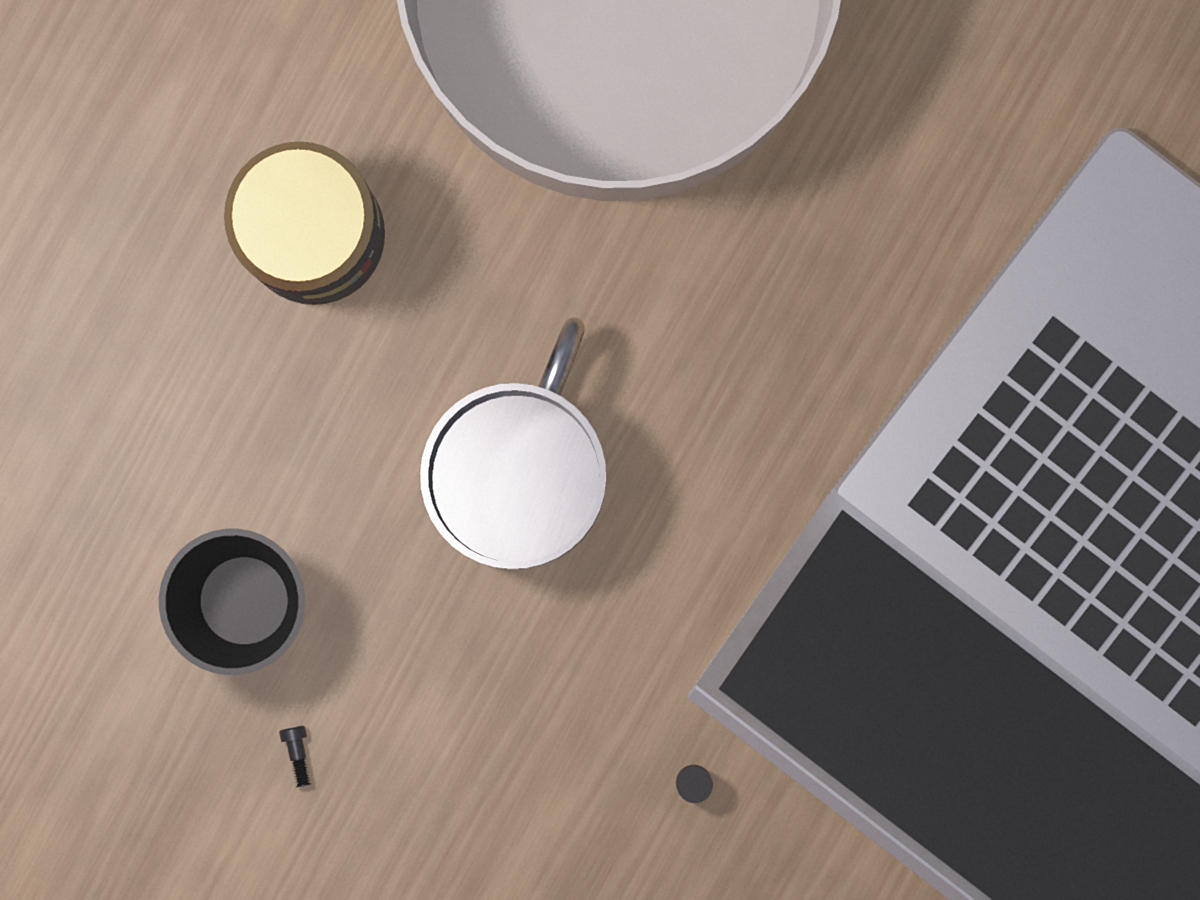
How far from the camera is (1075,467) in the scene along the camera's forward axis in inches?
87.10

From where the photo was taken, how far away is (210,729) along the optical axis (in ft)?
7.292

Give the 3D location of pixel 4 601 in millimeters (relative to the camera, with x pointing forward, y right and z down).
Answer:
(2224, -277, 71)

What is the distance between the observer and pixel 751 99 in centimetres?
222.6

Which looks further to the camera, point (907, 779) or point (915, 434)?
point (915, 434)

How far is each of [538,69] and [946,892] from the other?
17.56 inches

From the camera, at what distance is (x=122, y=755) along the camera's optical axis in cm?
222.2

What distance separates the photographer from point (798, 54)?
2226 millimetres

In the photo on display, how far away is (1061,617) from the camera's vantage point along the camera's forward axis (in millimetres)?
2211

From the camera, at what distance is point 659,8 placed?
2.227m

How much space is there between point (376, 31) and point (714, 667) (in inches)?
14.53

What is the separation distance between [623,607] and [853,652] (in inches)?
5.61

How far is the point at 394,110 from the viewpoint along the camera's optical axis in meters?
2.230

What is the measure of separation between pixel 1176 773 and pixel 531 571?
31.2cm

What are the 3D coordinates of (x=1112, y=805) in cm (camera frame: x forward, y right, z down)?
(215.0, 23.1, 16.0)

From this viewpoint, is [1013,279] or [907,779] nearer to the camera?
[907,779]
